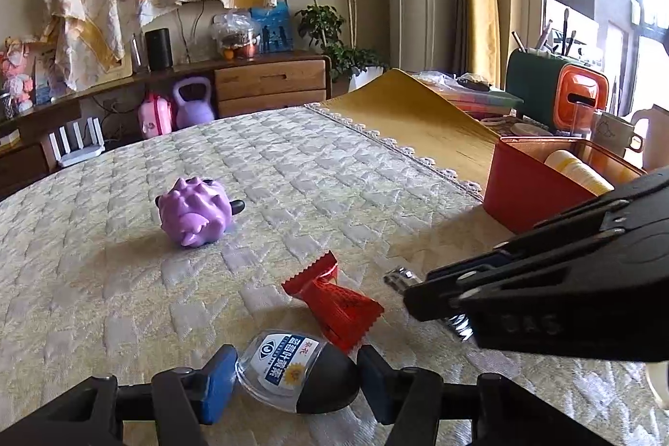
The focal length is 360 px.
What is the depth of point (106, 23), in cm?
121.8
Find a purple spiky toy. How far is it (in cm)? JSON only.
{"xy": [194, 217], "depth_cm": 22.9}
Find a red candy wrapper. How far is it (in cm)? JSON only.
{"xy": [333, 299], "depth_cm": 18.0}
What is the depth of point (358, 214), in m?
0.283
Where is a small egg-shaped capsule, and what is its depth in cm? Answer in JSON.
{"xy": [301, 377], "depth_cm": 13.9}
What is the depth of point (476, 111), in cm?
52.7
